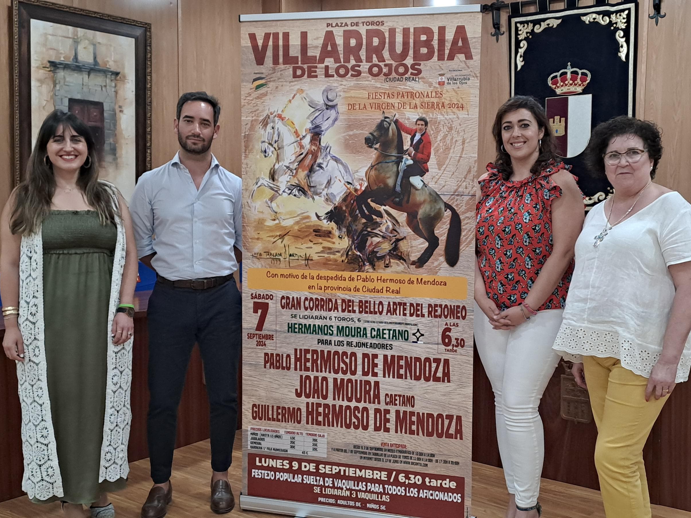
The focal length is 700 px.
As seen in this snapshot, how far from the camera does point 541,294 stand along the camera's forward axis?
230 cm

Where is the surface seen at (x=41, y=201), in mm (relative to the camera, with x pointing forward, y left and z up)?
(2558, 1055, 202)

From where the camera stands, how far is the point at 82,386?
2.60 metres

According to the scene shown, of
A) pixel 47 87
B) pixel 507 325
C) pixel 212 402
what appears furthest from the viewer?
pixel 47 87

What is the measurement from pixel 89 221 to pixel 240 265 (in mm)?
1195

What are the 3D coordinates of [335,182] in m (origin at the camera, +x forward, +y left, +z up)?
(2.58, 0.03, 0.28)

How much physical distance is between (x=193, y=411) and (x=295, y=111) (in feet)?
5.93

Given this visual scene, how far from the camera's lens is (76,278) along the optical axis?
101 inches

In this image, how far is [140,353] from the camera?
3460 millimetres

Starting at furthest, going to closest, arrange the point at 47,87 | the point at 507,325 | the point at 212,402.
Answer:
1. the point at 47,87
2. the point at 212,402
3. the point at 507,325

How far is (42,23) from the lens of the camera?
465cm

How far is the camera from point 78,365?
102 inches

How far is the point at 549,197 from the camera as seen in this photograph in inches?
91.1

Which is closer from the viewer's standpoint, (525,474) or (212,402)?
(525,474)

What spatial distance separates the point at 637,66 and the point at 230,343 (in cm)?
337

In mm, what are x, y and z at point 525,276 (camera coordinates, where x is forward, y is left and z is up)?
(2354, -617, -60)

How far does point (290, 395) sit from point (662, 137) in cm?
324

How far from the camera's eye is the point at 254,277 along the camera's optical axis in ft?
8.92

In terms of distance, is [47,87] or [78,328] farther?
[47,87]

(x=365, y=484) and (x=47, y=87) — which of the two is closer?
(x=365, y=484)

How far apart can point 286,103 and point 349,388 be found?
3.54ft

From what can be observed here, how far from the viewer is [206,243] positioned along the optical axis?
2.76 m

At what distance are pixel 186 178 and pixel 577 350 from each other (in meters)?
1.62
